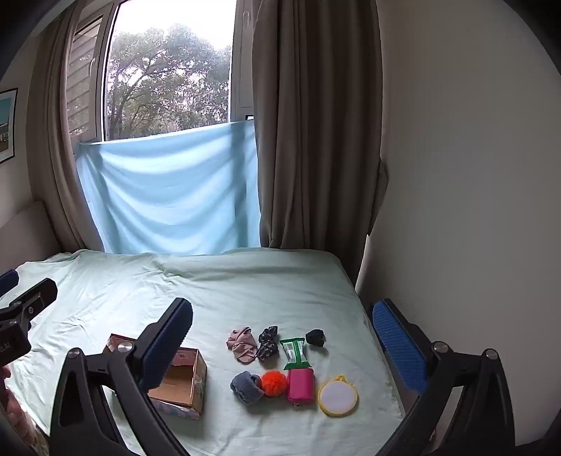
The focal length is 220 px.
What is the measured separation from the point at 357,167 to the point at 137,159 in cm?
113.3

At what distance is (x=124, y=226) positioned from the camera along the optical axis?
1103mm

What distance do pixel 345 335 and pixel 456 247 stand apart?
42.9 cm

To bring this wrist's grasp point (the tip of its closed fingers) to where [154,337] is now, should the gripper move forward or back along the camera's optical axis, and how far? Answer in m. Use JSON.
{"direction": "back", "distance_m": 0.058}

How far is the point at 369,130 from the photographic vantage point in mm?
779

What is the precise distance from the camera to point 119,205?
1035mm

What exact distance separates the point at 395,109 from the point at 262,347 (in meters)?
0.972

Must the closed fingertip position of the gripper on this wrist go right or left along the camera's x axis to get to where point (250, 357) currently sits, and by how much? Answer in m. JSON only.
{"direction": "left", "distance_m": 0.088}

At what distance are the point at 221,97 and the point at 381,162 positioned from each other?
2.705ft

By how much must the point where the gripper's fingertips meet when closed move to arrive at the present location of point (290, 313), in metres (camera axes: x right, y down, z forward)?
(0.031, 0.213, 0.575)

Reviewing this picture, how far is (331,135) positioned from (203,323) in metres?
0.872

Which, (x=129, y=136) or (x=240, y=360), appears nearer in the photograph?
(x=240, y=360)

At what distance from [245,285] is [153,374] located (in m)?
0.768

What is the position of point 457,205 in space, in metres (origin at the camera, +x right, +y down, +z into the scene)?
(0.478, -0.094, 0.432)

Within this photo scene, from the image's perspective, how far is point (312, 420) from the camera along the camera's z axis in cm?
38.3

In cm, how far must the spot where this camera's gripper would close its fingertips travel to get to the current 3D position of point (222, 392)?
51.3

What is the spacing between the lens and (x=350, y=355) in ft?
1.796

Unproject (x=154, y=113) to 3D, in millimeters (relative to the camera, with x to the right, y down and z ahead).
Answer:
(-675, -674, 857)

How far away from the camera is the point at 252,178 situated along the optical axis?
1059 mm

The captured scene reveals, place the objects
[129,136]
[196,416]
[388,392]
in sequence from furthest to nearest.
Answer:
[129,136] → [388,392] → [196,416]

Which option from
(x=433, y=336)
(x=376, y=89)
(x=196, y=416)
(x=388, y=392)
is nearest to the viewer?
(x=196, y=416)

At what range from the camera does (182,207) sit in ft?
3.579

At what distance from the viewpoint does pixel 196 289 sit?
0.788 metres

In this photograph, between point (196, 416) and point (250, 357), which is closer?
point (196, 416)

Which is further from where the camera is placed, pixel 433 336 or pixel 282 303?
pixel 282 303

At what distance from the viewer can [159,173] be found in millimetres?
986

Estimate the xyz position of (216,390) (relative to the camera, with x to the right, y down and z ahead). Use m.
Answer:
(-0.172, 0.401, 0.453)
